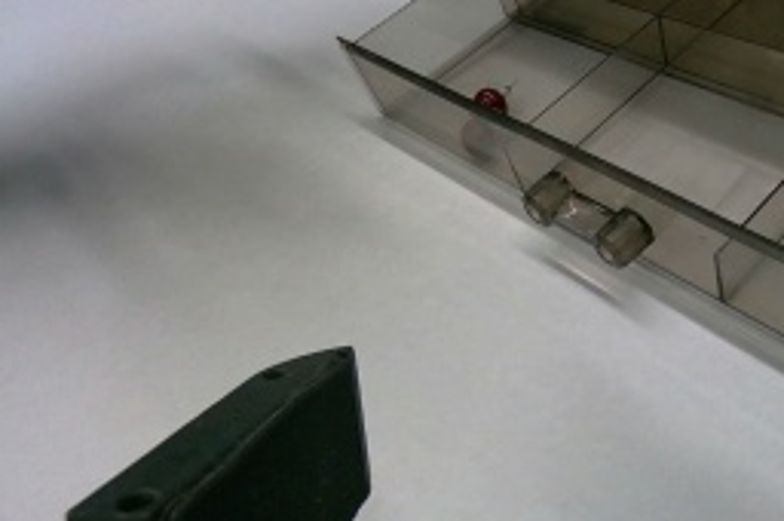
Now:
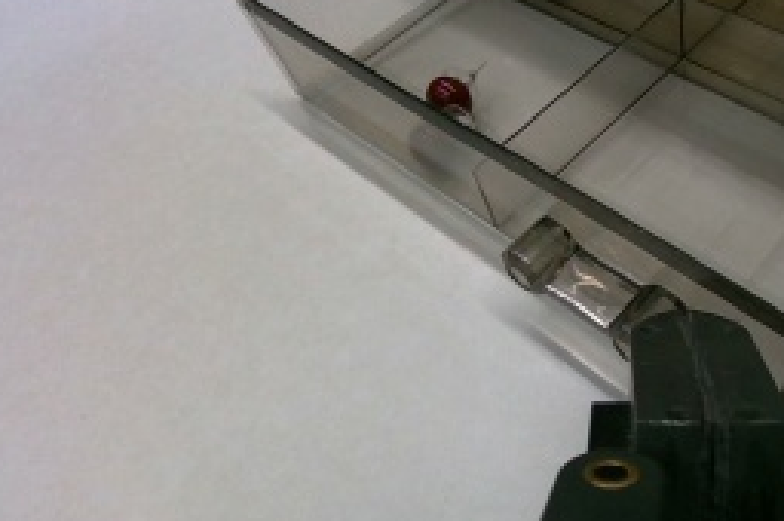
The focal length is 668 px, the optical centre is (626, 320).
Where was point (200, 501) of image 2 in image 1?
hidden
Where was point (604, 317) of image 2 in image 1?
[589, 232]
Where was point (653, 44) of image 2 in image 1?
[642, 55]
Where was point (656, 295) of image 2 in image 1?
[626, 214]
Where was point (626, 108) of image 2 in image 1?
[625, 101]
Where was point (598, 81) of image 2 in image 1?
[599, 80]
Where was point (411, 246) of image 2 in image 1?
[465, 207]
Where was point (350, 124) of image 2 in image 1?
[421, 127]
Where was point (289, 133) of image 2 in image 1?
[377, 139]
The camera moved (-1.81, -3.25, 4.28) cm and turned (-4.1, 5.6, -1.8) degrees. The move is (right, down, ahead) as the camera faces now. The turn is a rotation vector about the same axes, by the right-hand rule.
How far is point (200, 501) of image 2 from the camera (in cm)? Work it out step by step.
In image 1: hidden, so can't triangulate
Depth by eye ~ 11.6 cm
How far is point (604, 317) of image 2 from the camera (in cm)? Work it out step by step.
In image 1: (589, 232)
Lens distortion: small
Without the rotation = (589, 232) rotated by (4.1, -5.6, 1.8) degrees = (526, 179)
Disparity in y = 179 - 317 = -138 px
Pixels from centre = 179 - 320 = -141 px
Depth = (focal length * move down - pixels from centre * move ahead) / disparity = (668 * (-3.25) - (-141) * 4.28) / (-138) = (-2171 - (-603.48)) / (-138) = -1567.52 / (-138) = 11.4 cm
